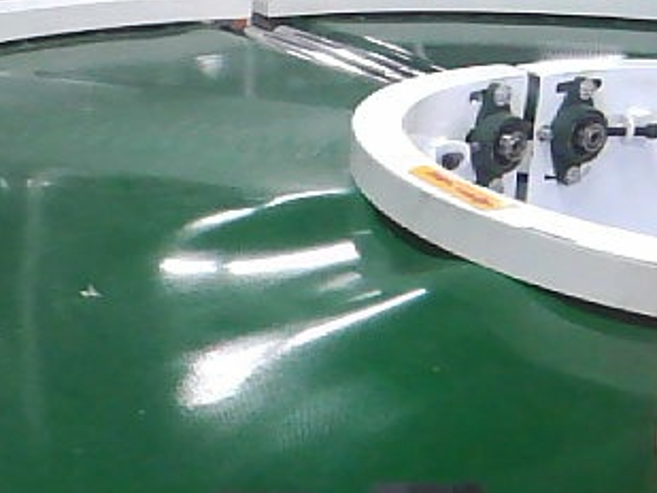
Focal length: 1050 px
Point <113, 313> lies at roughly 22.0 inches from the camera.
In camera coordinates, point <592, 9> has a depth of 61.2 inches.
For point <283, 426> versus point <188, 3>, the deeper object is point <188, 3>.
